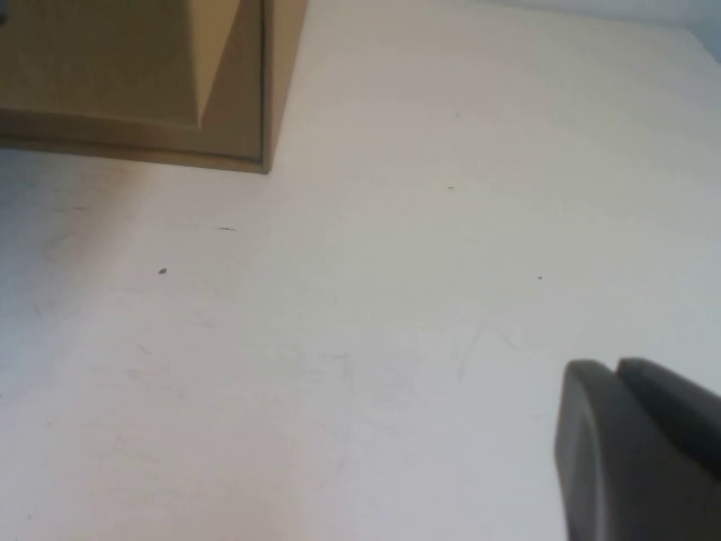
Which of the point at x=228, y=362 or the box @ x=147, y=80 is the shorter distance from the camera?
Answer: box @ x=147, y=80
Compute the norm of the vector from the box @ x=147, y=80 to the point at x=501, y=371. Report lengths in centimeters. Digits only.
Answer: 19.6
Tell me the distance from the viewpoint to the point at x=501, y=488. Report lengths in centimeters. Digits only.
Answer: 25.9
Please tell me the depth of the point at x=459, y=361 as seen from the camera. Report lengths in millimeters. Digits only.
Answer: 308
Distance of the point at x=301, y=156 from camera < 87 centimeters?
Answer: yes
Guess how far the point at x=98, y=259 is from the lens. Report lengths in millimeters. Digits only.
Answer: 341
